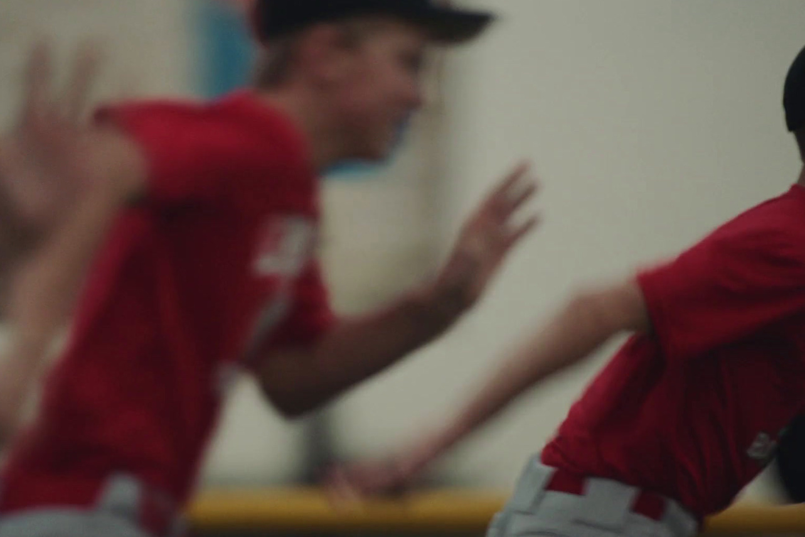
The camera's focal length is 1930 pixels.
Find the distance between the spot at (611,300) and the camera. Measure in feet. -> 5.7 feet
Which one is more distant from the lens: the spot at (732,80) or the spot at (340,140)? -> The spot at (732,80)
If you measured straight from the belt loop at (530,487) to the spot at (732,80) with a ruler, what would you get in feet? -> 2.5 feet
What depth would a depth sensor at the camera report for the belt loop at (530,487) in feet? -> 5.9 feet
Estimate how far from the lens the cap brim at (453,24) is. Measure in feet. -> 6.2 feet
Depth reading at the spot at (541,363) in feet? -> 5.7 feet
